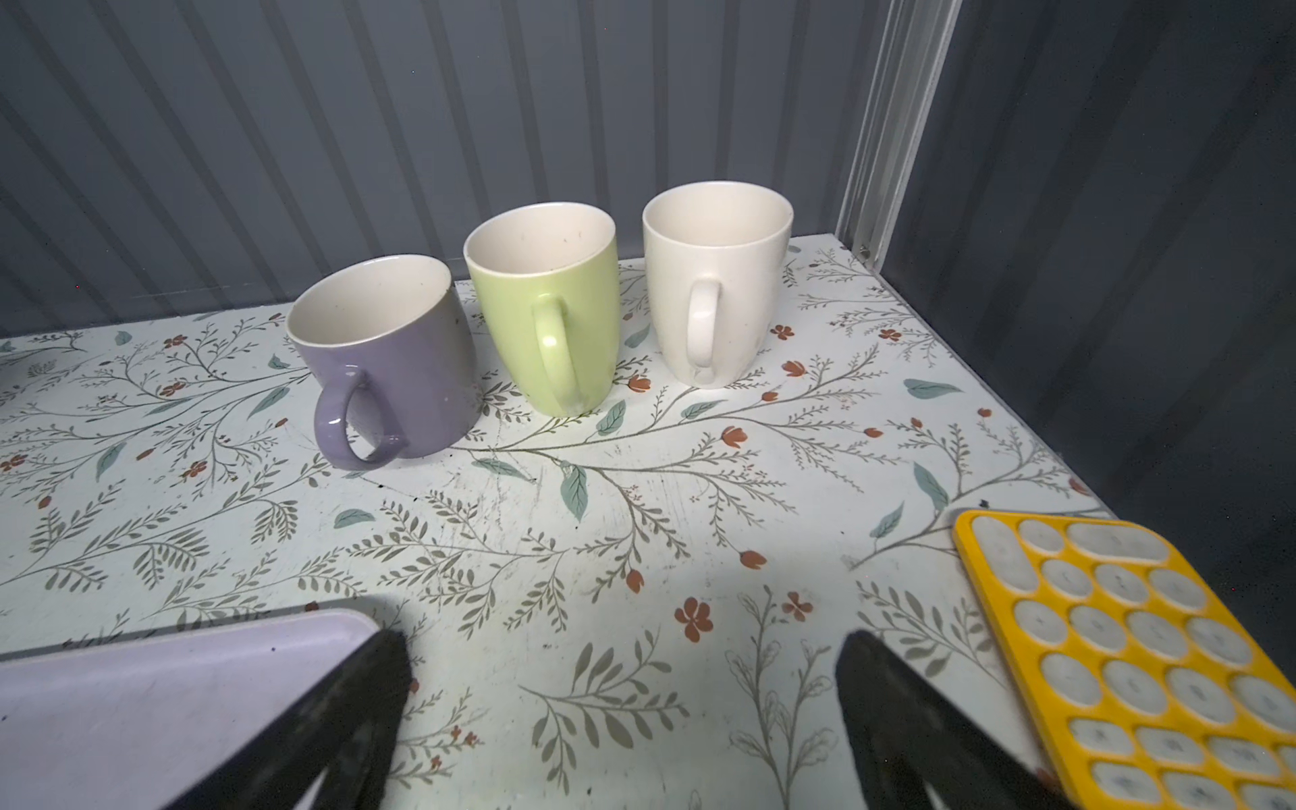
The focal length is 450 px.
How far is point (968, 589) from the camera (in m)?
0.200
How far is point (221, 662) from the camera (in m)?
0.199
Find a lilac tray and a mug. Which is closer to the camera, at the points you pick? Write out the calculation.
Lilac tray: at (123, 718), depth ≈ 18.7 cm
Mug: at (412, 330), depth ≈ 23.0 cm
Depths: 18.7 < 23.0
Answer: lilac tray
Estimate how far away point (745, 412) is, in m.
0.285
